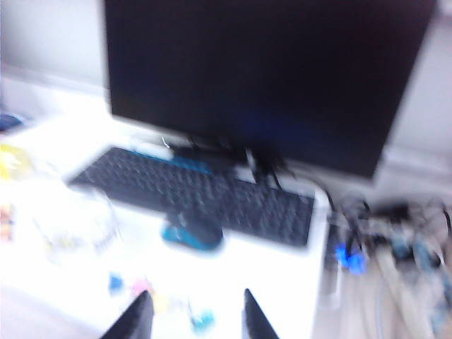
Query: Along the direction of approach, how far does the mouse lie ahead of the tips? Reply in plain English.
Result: 0.292m from the fingertips.
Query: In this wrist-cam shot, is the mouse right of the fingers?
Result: no
